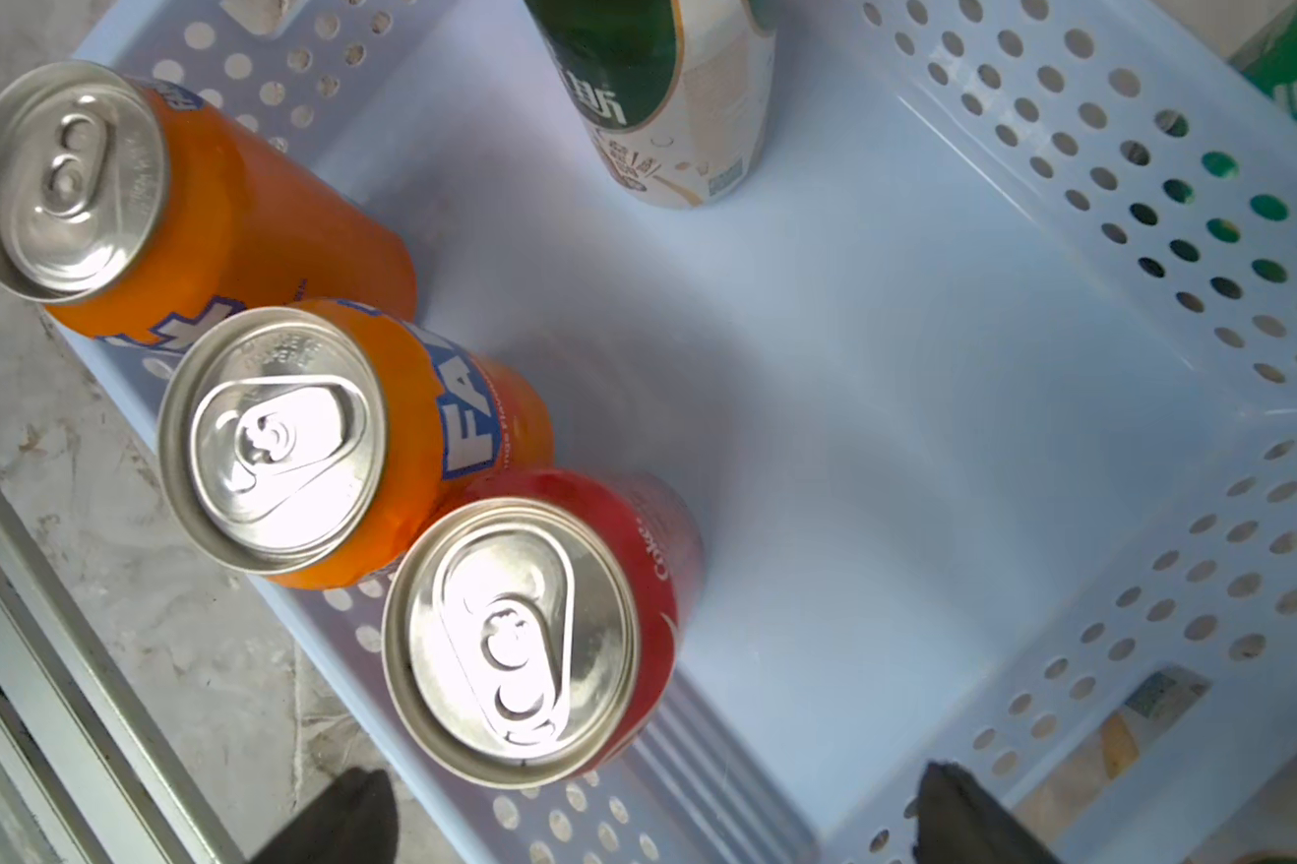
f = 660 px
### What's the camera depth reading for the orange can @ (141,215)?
15.4 centimetres

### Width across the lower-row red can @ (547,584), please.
6.2 centimetres

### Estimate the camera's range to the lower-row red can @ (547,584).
13.7 centimetres

